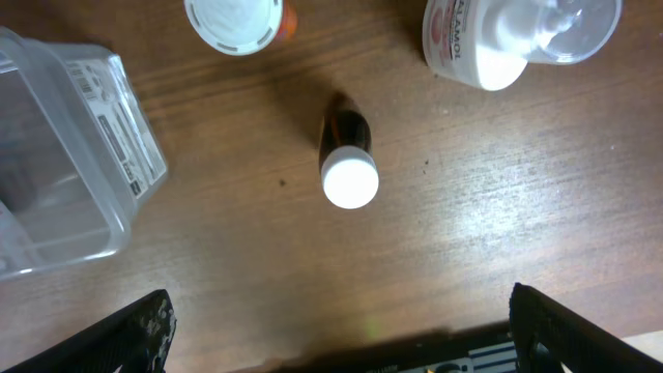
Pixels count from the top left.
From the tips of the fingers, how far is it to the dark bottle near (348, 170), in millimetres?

About 86 mm straight-line.

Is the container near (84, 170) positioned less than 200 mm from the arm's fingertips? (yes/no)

Yes

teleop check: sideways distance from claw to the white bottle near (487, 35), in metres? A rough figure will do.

Roughly 0.07 m to the right.

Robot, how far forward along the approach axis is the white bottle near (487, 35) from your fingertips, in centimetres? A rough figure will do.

Roughly 10 cm.

